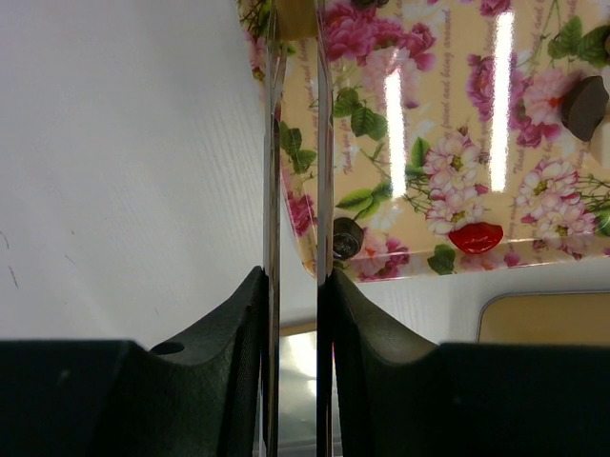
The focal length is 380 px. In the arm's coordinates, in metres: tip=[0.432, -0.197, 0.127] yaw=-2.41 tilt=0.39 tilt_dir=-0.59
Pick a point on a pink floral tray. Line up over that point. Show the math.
Pink floral tray: pixel (452, 140)
Going straight down, the gripper lands at: (313, 186)
Gap right in the picture ≈ 0.080 m
Gap up in the picture ≈ 0.029 m
Picture right, in the arm's axes = (cos(yaw), sin(yaw)) = (cos(-2.41), sin(-2.41)) = (-0.744, -0.668)
Picture up, in the arm's axes = (-sin(yaw), cos(yaw)) = (0.668, -0.744)
Move = gap right × picture right + gap up × picture up = 0.080 × (-0.744, -0.668) + 0.029 × (0.668, -0.744) = (-0.040, -0.075) m
Goal = tip + move = (0.432, -0.197) + (-0.040, -0.075) = (0.392, -0.272) m
Distance to move = √((-0.040)² + (-0.075)²) = 0.085 m
Lined up before moving (within 0.02 m)? 0.085 ≥ 0.02, so no
